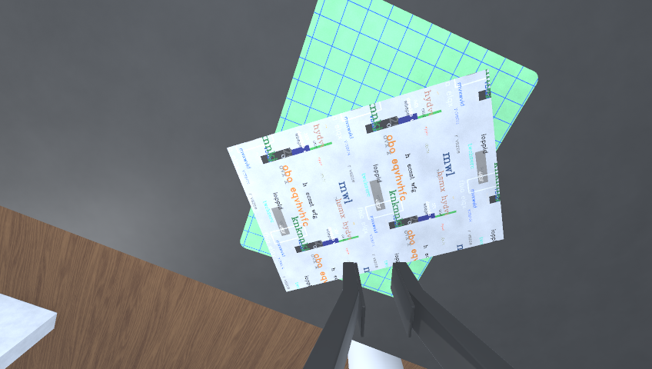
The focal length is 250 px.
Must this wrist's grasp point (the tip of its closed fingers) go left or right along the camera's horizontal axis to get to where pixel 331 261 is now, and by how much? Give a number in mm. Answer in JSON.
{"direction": "left", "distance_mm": 23}

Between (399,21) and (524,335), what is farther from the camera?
(524,335)

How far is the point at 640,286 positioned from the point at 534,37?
1.236 feet

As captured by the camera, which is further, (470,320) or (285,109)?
(470,320)

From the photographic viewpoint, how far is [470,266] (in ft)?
1.110

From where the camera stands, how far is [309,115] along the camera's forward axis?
27.9cm

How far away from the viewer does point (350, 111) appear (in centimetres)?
27.7

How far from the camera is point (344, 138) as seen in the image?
0.940 ft

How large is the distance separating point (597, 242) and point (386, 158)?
11.90 inches

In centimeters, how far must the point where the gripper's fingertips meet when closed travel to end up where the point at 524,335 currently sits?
37.8

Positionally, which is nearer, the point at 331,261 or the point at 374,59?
the point at 374,59

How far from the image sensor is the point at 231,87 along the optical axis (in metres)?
0.271

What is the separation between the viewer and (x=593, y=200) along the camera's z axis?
12.16 inches

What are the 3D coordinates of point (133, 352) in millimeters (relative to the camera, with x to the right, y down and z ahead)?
(-1133, 988, 1480)

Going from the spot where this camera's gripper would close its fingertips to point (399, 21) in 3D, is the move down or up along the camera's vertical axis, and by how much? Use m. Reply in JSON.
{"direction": "up", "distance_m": 0.222}

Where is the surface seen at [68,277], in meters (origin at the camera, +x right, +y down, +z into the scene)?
(-1.350, 0.486, 1.321)

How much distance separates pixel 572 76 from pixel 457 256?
0.777 feet

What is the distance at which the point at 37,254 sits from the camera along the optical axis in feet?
4.201

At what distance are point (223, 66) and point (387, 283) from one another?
1.097 feet

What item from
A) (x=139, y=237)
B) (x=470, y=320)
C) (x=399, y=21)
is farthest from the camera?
(x=470, y=320)

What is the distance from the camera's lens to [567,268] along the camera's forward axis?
1.112 ft

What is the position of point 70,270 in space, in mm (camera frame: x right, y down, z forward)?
(-1330, 450, 1309)

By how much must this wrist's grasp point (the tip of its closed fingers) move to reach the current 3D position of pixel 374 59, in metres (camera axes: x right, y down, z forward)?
(0.019, -0.189, 0.100)

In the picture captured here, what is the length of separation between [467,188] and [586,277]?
225 millimetres

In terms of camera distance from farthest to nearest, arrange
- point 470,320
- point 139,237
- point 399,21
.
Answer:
point 470,320 → point 139,237 → point 399,21

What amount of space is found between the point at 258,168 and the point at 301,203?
0.066m

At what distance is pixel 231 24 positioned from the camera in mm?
253
